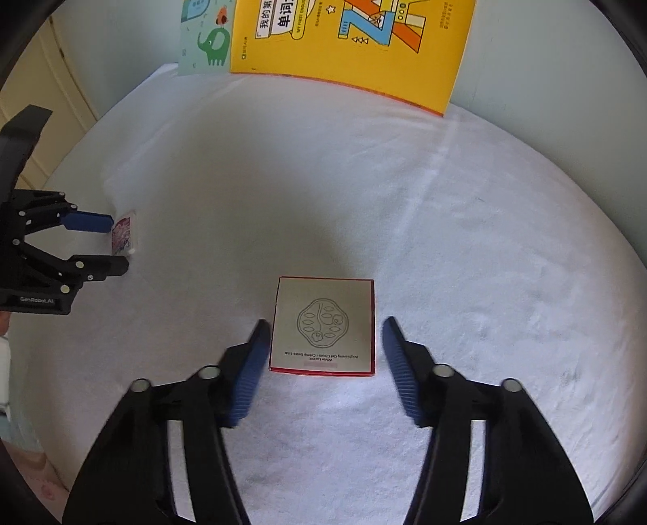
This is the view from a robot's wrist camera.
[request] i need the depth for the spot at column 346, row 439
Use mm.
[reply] Approx. 107mm
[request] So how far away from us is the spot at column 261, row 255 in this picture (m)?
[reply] Approx. 0.152m
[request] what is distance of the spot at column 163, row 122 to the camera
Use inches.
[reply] Approx. 9.4in
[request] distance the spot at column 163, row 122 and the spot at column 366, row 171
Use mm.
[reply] Approx. 281mm
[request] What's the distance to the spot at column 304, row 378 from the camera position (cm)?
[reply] Approx. 12.2cm
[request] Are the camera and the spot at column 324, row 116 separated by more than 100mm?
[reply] Yep
